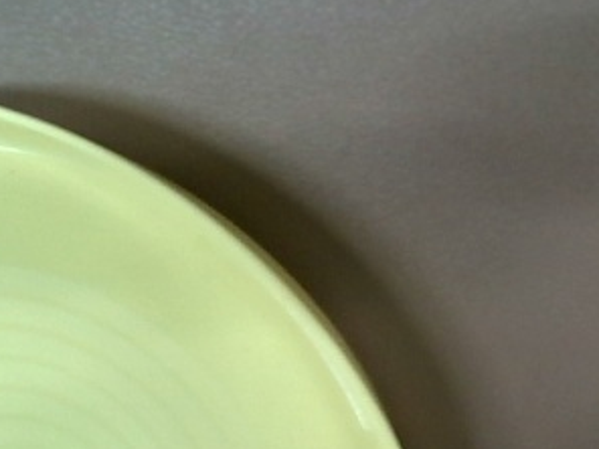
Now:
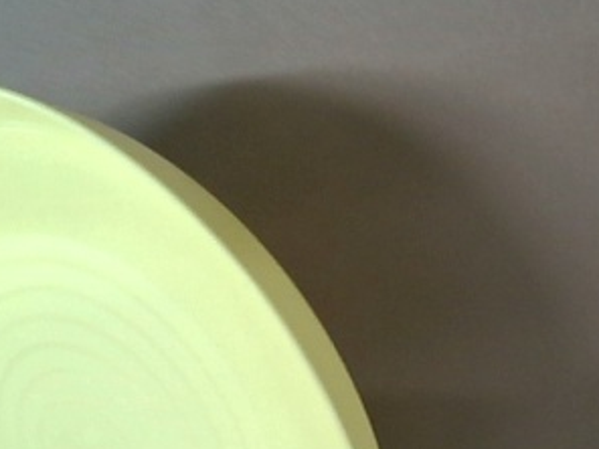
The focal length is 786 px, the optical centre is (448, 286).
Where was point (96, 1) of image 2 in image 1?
out of view
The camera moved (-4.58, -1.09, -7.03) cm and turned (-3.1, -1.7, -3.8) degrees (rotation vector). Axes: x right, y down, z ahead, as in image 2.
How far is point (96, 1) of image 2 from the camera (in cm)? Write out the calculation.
Same point in image 1: out of view, so can't triangulate
Depth: about 20.8 cm
